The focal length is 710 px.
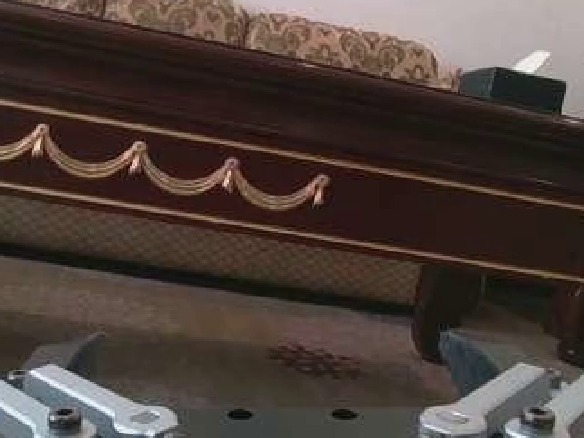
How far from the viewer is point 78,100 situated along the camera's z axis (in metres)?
0.775

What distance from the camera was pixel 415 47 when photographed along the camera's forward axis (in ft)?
8.910

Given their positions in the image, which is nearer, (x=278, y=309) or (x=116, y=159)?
(x=116, y=159)

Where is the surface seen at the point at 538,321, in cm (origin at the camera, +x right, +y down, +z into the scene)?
(82.5, 34.4, 246.5)

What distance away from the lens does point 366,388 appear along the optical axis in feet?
4.486

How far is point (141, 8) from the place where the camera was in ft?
8.166

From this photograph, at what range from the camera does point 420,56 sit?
271.1cm

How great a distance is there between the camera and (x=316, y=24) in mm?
2638

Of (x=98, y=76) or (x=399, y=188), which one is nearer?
(x=98, y=76)

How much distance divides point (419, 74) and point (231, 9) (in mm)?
742

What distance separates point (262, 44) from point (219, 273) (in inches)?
38.26

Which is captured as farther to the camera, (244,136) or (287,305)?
(287,305)

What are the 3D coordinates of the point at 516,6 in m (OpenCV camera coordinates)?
(0.969, -0.926, 3.093)

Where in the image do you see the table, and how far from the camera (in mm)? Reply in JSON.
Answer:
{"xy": [215, 118], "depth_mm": 808}

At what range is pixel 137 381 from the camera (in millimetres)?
1143

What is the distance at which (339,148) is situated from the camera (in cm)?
84.8

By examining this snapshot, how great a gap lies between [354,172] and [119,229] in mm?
1184

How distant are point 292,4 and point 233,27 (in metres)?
0.422
